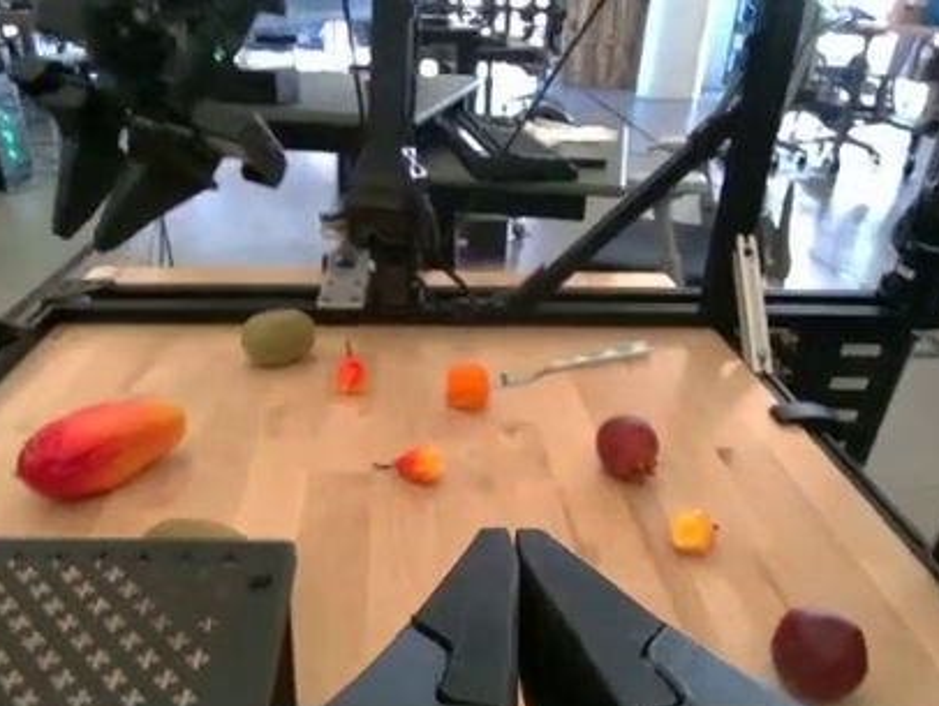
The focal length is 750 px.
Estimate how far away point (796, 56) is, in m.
0.694
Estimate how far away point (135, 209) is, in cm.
43.5
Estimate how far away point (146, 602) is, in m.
0.264
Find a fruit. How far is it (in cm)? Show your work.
Location: (95, 447)
Opposite edges: (24, 481), (181, 411)
Apparent span = √((181 - 24)² + (481 - 411)²) = 172 px
Actual span ≈ 11.7 cm
Depth = focal length × actual span / apparent span = 750 × 11.7 / 172 = 51.0 cm
